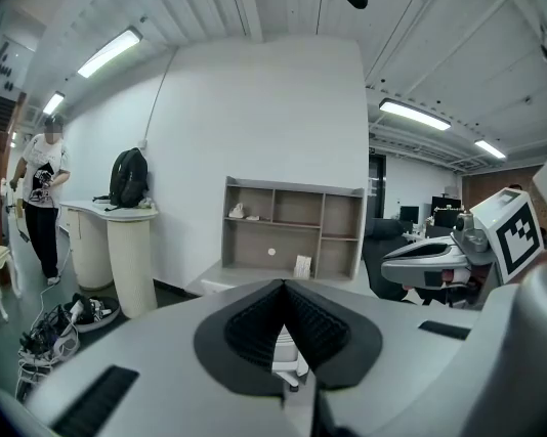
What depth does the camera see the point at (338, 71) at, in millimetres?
roughly 905 millimetres

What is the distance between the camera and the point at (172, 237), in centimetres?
roughly 120.8 centimetres

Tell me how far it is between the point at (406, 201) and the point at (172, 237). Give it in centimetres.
roughly 505.5 centimetres

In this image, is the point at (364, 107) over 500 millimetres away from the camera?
yes

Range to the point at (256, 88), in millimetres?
roughly 999 millimetres

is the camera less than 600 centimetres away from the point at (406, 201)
yes

